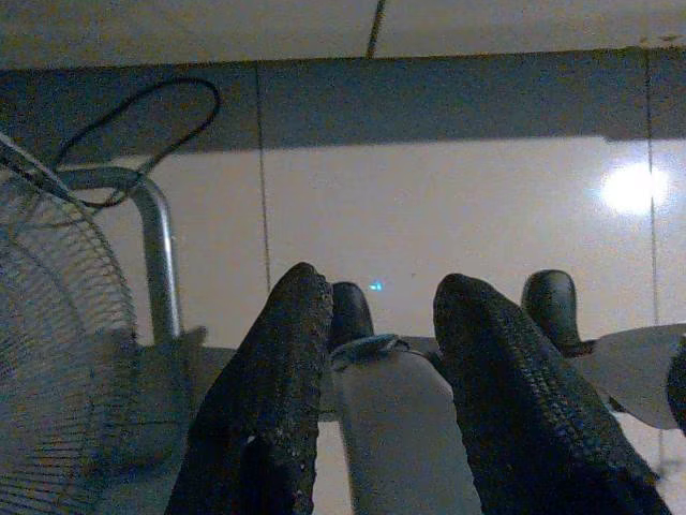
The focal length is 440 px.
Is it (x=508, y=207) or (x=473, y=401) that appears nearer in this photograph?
(x=473, y=401)

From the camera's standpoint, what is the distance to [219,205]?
0.630m

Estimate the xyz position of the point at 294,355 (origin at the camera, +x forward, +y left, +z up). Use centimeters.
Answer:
(7.0, 0.9, -1.6)

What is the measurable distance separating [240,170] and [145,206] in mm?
141

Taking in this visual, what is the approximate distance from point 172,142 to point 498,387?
63.9 centimetres

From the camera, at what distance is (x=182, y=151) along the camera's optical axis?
617mm

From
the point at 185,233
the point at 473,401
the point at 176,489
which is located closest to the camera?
the point at 176,489

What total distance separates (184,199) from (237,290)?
0.497 feet

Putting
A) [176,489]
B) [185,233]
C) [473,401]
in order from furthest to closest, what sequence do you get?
1. [185,233]
2. [473,401]
3. [176,489]

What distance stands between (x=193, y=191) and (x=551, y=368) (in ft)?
2.043

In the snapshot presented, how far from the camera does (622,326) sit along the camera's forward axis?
655 mm

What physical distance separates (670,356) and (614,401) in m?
0.094

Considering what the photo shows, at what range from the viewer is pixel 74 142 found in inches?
23.58

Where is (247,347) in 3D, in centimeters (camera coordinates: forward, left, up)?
(7.4, 1.7, -1.5)

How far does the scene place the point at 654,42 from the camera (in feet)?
1.900

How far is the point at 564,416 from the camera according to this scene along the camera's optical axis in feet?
0.200

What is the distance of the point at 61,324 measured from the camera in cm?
54.8

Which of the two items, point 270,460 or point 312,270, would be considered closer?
point 270,460

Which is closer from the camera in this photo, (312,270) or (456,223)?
(312,270)

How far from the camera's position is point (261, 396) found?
6.4 cm

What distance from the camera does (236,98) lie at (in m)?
0.622

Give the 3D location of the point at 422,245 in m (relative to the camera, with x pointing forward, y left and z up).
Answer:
(0.645, -0.114, 0.019)

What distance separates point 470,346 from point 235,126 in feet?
2.000
